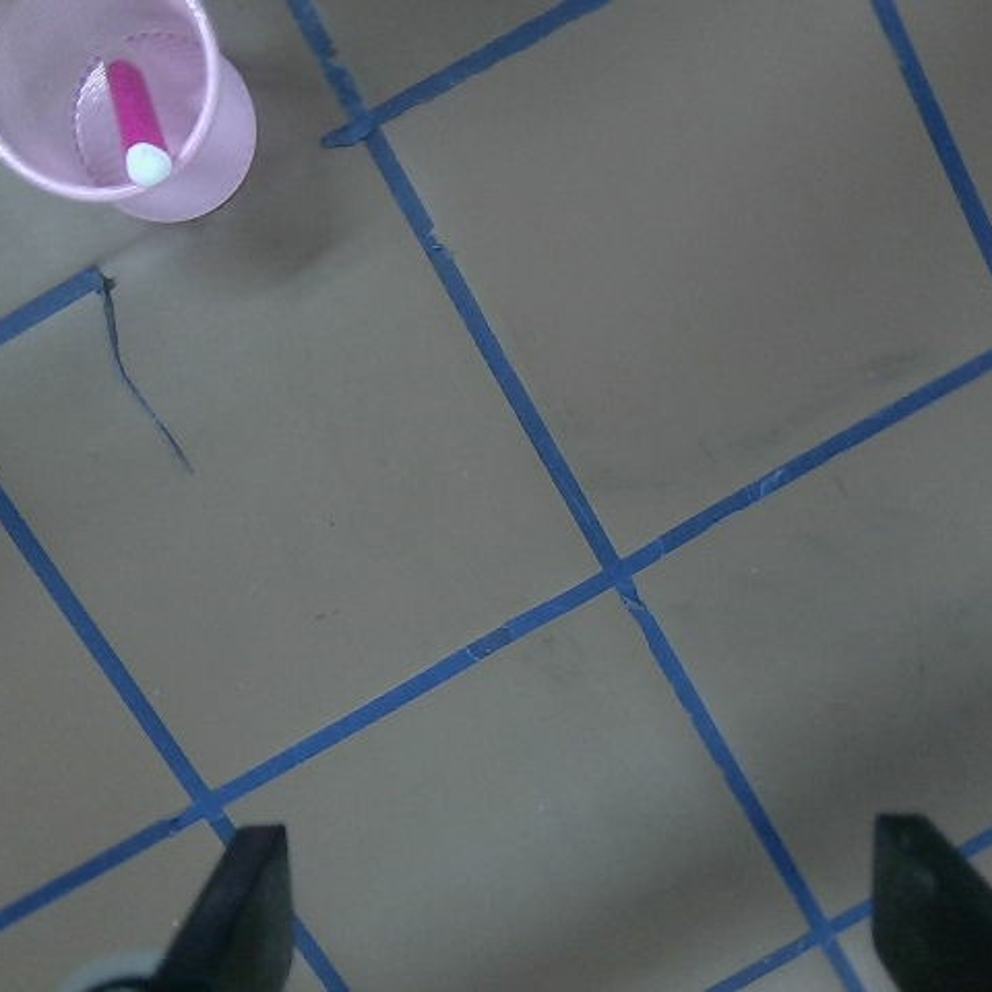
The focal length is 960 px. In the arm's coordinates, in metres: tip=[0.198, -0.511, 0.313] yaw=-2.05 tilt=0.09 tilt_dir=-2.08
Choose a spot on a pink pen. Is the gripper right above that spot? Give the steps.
Pink pen: pixel (149, 164)
Going straight down, the gripper lands at: (473, 540)
Gap right in the picture ≈ -0.113 m
Gap up in the picture ≈ 0.154 m
Picture right, in the arm's axes = (cos(yaw), sin(yaw)) = (cos(-2.05), sin(-2.05)) = (-0.461, -0.887)
Picture up, in the arm's axes = (-sin(yaw), cos(yaw)) = (0.887, -0.461)
Move = gap right · picture right + gap up · picture up = -0.113 · (-0.461, -0.887) + 0.154 · (0.887, -0.461) = (0.189, 0.029) m
Goal = tip + move = (0.198, -0.511) + (0.189, 0.029) = (0.387, -0.482) m
Distance to move = √(0.189² + 0.029²) = 0.191 m
Lined up (within 0.02 m)? 0.191 ≥ 0.02, so no
